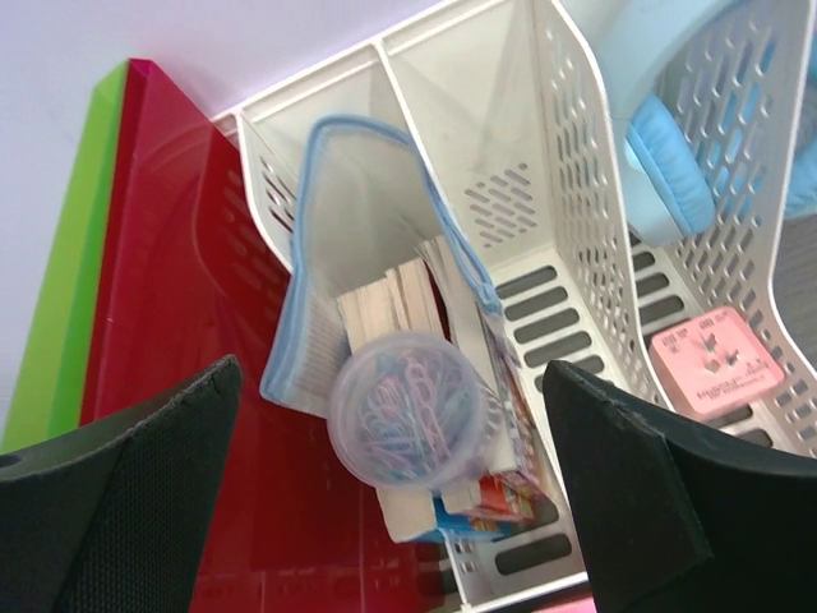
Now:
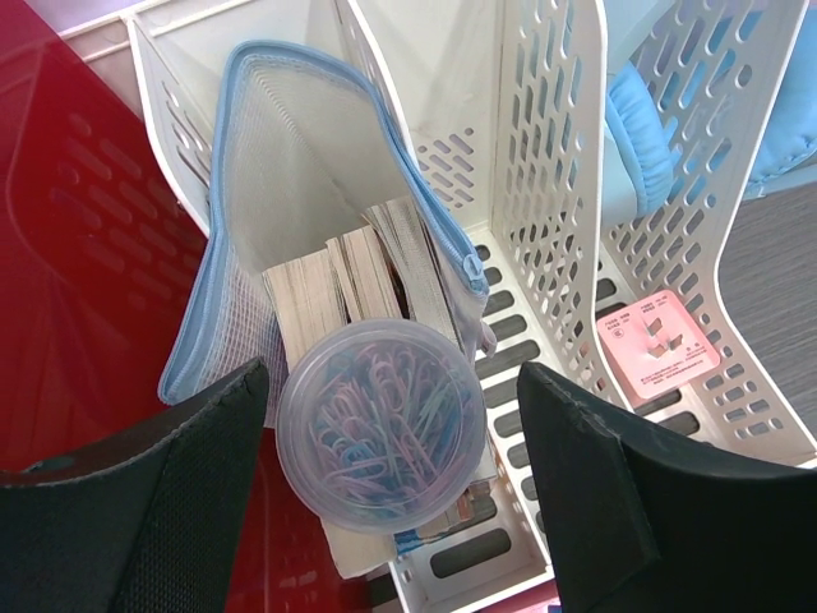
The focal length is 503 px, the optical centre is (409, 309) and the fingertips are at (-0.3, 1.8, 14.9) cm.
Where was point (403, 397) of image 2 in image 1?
[432, 394]
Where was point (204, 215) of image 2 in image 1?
[288, 256]
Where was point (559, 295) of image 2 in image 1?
[615, 313]
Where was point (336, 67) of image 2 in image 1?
[389, 131]
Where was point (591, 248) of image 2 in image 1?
[628, 271]
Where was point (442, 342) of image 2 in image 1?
[459, 355]
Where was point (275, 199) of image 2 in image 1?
[349, 236]
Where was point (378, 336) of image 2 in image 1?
[414, 344]
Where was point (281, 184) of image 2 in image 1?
[355, 223]
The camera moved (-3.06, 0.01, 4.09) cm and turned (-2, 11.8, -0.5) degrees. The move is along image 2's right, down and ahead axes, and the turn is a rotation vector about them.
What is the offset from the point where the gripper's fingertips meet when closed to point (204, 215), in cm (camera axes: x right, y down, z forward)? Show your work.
In image 1: (288, 256)
Lens distortion: small
Corrected for the turn = (288, 256) rotated by (2, -11.8, 0.5) degrees = (171, 232)
Parallax in x = 171 − 204 = -33 px
Pixels from centre = 171 − 409 = -238 px
Depth = (focal length × move right − pixels from centre × move ahead) / parallax = (503 × (-3.06) − (-238) × 4.09) / (-33) = (-1539.18 − (-973.42)) / (-33) = -565.76 / (-33) = 17.1 cm
Right of the camera = (x − centre x) × depth / focal length = (204 − 409) × 17.1 / 503 = -7.0 cm
Down from the camera = (y − centre y) × depth / focal length = (215 − 309) × 17.1 / 503 = -3.2 cm
From the fingertips = (right, down, depth) − fingertips = (-7.0, -3.2, 17.1) − (-0.3, 1.8, 14.9) = (-6.7, -5.0, 2.2) cm
Between the fingers? no
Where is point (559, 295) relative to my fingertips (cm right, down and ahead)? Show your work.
In image 1: (615, 313)
Lens distortion: small
Corrected for the turn = (615, 313) rotated by (2, -11.8, 0.5) degrees = (502, 297)
Parallax in x = 502 − 559 = -57 px
Pixels from centre = 502 − 409 = 93 px
Depth = (focal length × move right − pixels from centre × move ahead) / parallax = (503 × (-3.06) − 93 × 4.09) / (-57) = (-1539.18 − 380.37) / (-57) = -1919.55 / (-57) = 33.7 cm
Right of the camera = (x − centre x) × depth / focal length = (559 − 409) × 33.7 / 503 = 10.0 cm
Down from the camera = (y − centre y) × depth / focal length = (295 − 309) × 33.7 / 503 = -0.9 cm
From the fingertips = (right, down, depth) − fingertips = (10.0, -0.9, 33.7) − (-0.3, 1.8, 14.9) = (10.3, -2.7, 18.8) cm
Between the fingers? no
